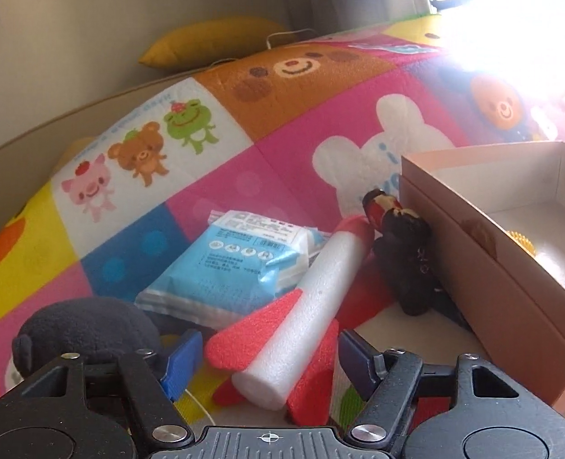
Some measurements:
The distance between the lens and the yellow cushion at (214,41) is 774 millimeters.
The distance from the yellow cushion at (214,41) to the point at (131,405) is 899 millimeters.
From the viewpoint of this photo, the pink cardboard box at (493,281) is 144 millimeters away.
